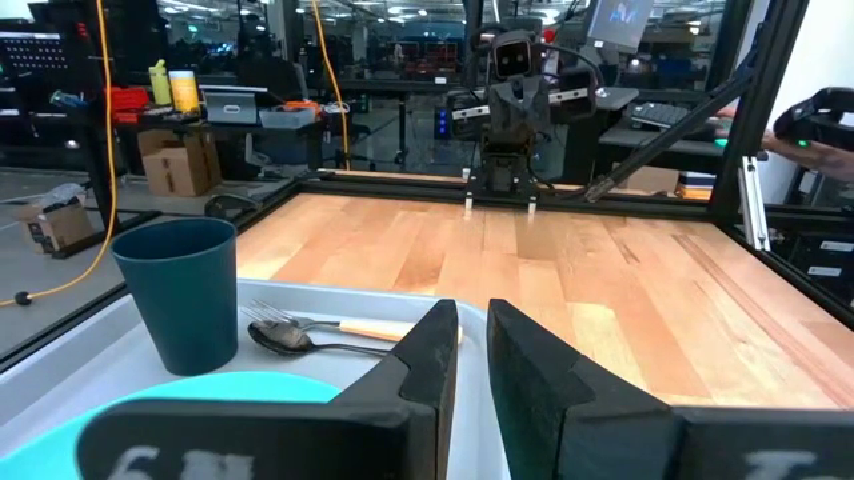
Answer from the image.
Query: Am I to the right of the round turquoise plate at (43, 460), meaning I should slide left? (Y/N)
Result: Y.
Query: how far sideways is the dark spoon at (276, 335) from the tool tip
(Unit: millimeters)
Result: Left by 147 mm.
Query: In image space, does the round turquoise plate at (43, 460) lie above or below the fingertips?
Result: Below.
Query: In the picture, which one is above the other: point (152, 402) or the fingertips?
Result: The fingertips.
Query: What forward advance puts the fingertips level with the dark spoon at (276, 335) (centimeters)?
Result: 23.4 cm.
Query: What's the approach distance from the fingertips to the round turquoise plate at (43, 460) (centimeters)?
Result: 9.4 cm.
